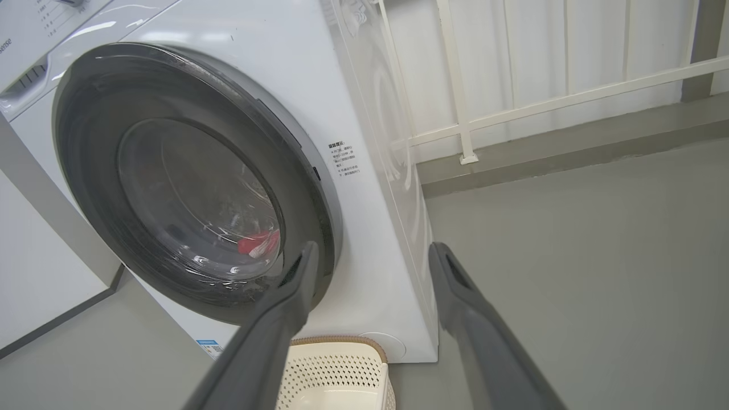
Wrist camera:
What depth does the camera see the point at x=88, y=23 at (cm)? Just the number.
33
From the camera, how far is the point at x=68, y=98 (cm)? Just the number.
35
If you measured straight from the point at x=65, y=177 to the point at x=216, y=68 with a ruler, what would you get (cm)? Just the number.
35
How far from the camera would you say the point at x=333, y=38 is (cm)? Just the number.
30
So how far away from us is the point at x=65, y=177 in this picture (cm)? Just the number.
44
How far away from the viewer does the point at x=572, y=108 sit (cm)? Just the number.
111
